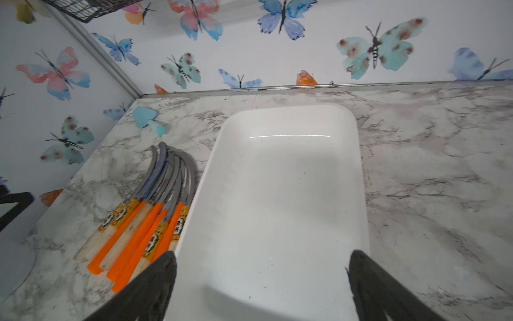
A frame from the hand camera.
Question: To centre the outermost orange handle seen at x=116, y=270 in a zoomed-in view, which direction should the image itself be dragged, left or right?
Answer: right

Question: If I rotate the picture 90 degrees clockwise, is the gripper above or below the outermost orange handle?
Answer: below

